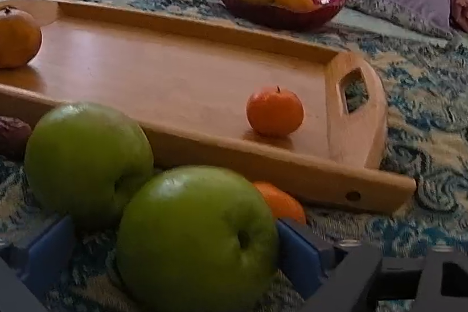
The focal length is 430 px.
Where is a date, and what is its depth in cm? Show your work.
Pixel: (8, 134)
Edges: (0, 155), (12, 117)
Size in pixels = sqrt((12 - 0)**2 + (155 - 117)**2) = 40 px
Real size ~ 2.2 cm
Distance = focal length * real size / size in pixels = 430 * 2.2 / 40 = 23.7 cm
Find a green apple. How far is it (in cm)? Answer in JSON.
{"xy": [197, 242], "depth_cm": 11.4}
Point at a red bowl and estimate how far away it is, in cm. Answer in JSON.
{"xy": [280, 11], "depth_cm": 57.8}
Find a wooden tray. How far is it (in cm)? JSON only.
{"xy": [157, 82], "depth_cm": 32.8}
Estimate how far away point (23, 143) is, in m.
0.217
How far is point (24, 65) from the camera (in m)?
0.333
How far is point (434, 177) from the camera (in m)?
0.237
